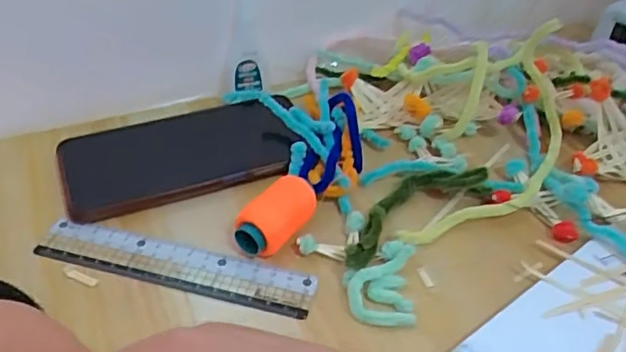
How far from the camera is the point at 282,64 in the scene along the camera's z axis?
51.1 cm

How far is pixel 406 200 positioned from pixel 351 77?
0.412ft

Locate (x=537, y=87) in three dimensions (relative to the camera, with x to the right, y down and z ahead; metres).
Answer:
(0.163, -0.064, 0.422)

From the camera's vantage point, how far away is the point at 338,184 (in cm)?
36.3

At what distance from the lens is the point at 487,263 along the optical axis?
1.109 ft

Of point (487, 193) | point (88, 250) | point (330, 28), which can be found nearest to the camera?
point (88, 250)

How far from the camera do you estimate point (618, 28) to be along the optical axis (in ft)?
1.627

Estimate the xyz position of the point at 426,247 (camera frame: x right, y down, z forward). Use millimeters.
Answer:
(67, 42, 342)

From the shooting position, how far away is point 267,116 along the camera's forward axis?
0.419 m

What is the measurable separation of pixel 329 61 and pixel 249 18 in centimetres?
8.6

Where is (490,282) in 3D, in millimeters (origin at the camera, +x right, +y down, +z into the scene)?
(101, 60, 330)

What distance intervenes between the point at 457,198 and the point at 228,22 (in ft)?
0.674

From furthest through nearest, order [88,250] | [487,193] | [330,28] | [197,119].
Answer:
[330,28], [197,119], [487,193], [88,250]

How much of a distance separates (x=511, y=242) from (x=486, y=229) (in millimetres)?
16

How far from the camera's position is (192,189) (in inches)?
14.35

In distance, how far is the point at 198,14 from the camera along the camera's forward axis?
0.413 meters

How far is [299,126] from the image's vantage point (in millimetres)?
389

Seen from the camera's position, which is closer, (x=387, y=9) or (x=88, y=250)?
(x=88, y=250)

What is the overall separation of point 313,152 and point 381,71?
0.332 ft

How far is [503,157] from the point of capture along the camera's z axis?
41.0 cm

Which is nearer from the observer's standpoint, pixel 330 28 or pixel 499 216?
pixel 499 216

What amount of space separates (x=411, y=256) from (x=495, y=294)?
5.1 centimetres

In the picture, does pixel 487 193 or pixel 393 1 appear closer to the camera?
pixel 487 193
